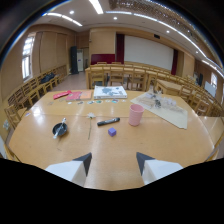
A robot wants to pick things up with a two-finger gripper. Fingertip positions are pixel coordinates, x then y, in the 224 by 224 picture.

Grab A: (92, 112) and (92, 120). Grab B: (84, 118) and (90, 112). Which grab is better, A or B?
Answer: A

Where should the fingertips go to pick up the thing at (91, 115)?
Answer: [[89, 120], [95, 113]]

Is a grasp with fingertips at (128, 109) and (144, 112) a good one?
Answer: Yes

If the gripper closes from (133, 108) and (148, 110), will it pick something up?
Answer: No

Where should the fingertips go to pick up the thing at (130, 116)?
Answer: [[128, 110], [144, 114]]

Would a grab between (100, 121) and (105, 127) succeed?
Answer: Yes

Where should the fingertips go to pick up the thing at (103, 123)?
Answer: [[105, 119], [113, 125]]

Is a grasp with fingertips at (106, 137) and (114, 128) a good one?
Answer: Yes

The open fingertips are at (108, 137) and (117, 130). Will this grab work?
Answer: Yes

